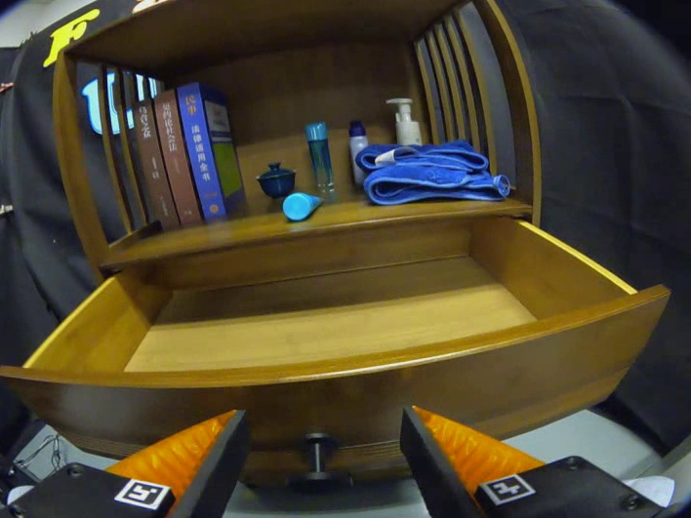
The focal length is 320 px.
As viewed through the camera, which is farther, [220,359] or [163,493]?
[220,359]

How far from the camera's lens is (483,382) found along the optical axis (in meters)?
0.143

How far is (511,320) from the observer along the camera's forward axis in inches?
12.30

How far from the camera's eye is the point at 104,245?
329 millimetres

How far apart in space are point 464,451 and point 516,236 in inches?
11.81

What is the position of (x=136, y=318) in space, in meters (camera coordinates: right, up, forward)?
(-0.274, -0.084, 0.349)

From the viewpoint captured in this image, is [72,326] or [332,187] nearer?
[72,326]

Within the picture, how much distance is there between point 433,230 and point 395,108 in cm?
27.4

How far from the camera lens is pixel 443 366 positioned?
0.136m

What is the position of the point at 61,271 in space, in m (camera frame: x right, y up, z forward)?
(-1.104, -0.019, 0.888)

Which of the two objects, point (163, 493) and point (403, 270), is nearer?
point (163, 493)

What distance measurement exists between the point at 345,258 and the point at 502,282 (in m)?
0.224

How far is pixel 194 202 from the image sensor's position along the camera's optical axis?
1.560 feet

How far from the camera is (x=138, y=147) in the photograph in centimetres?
42.7

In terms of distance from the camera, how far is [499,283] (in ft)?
1.278

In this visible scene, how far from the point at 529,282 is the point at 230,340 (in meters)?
0.349

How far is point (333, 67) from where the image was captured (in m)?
0.538

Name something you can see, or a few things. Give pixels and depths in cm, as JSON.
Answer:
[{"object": "white pump bottle", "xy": [406, 123], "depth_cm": 51.4}, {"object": "folded blue towel", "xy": [431, 173], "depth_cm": 35.1}, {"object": "small dark blue lidded cup", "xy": [277, 179], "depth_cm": 51.9}, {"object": "wooden drawer", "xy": [337, 384], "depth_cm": 13.4}, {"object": "countertop", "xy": [317, 222], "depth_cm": 33.3}, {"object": "tall blue bottle", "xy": [320, 157], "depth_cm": 52.3}]
